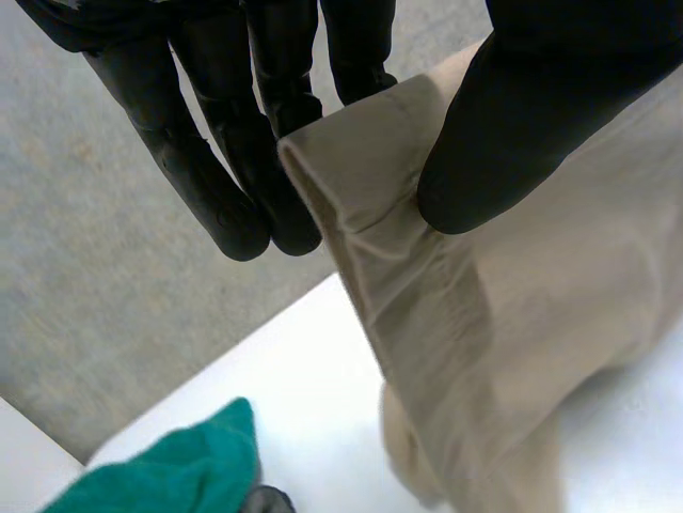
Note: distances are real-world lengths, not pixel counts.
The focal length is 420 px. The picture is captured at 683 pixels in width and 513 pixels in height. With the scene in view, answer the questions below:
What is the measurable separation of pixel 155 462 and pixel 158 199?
37.5 cm

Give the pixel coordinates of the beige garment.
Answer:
(480, 321)

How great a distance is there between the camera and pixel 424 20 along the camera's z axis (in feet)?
2.61

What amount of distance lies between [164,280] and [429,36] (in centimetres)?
66.5

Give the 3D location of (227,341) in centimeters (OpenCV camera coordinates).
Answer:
(-19.9, 14.1, 72.6)

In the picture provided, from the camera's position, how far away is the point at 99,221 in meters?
0.60

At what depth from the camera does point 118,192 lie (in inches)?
23.67

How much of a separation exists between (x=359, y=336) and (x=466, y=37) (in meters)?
0.66

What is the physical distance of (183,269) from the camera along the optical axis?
2.187ft

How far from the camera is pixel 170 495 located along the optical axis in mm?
366

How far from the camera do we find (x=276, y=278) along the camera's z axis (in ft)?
2.44

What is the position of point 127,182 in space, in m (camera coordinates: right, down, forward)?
(-0.311, -0.112, 0.602)

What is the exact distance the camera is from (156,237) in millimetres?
637

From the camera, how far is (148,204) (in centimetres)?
62.2

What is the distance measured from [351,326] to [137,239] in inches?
13.64
